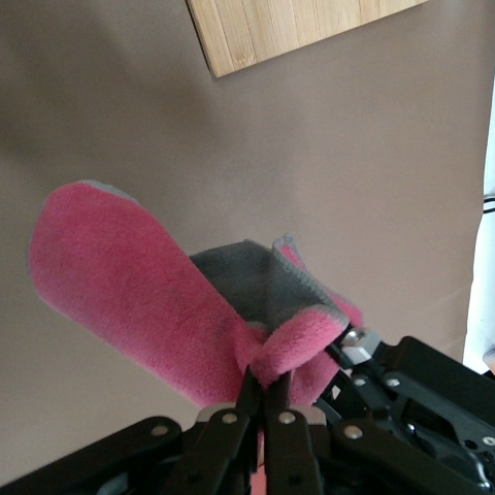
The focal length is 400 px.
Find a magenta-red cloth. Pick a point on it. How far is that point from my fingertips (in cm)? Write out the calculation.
Where the fingertips would meet: at (268, 403), depth ≈ 16.4 cm
Magenta-red cloth: at (107, 267), depth ≈ 17.6 cm
Ahead = object depth - fingertip depth = 17.6 - 16.4 = 1.2 cm
Right of the fingertips ≈ -7.2 cm
Down from the fingertips ≈ -5.5 cm
Total distance = sqrt(ahead^2 + right^2 + down^2) = sqrt(1.2^2 + (-7.2)^2 + (-5.5)^2) = 9.1 cm
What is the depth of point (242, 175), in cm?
44.4
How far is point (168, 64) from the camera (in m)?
0.35
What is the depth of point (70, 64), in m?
0.32
